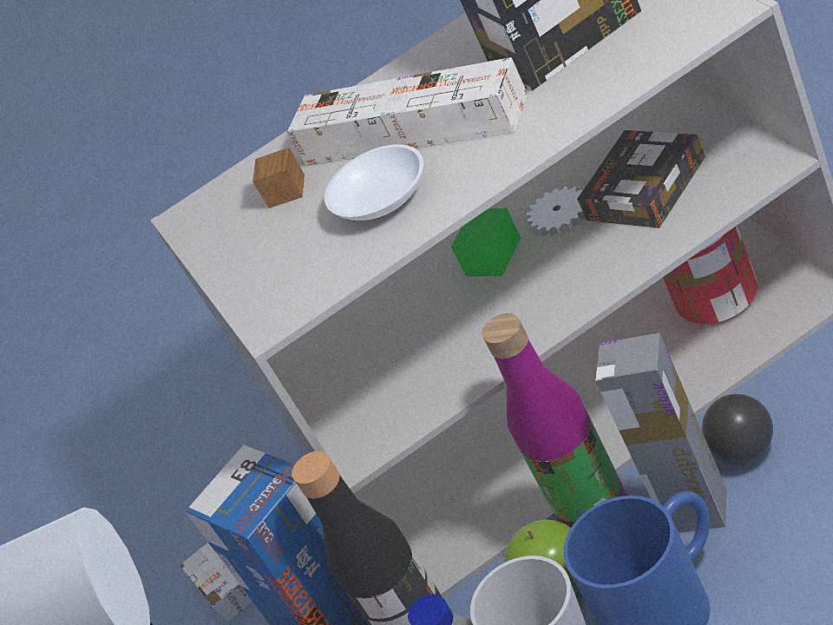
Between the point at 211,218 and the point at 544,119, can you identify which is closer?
the point at 544,119

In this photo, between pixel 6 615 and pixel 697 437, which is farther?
pixel 697 437

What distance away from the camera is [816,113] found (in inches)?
63.55

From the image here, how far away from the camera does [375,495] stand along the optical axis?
4.800 ft

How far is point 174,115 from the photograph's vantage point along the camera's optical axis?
2.13 m

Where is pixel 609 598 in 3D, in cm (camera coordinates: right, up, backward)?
(13.9, -20.5, -117.9)

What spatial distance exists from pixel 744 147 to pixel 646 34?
0.16 metres

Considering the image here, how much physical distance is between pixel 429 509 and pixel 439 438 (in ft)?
0.27

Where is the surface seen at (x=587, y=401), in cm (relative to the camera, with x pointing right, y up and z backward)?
(15.0, -7.8, -144.2)

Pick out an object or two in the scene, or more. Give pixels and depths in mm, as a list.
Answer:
- block [278,178]: 1275 mm
- ball [737,429]: 1292 mm

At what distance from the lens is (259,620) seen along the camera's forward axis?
4.652ft

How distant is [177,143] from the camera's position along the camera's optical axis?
6.806 ft

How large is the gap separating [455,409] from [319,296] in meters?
0.16

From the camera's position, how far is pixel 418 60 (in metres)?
1.37

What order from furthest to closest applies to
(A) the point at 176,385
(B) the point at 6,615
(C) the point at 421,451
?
(A) the point at 176,385 > (C) the point at 421,451 > (B) the point at 6,615

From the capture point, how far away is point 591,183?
4.480 feet

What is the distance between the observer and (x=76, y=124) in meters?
2.22

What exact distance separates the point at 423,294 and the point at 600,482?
0.23m
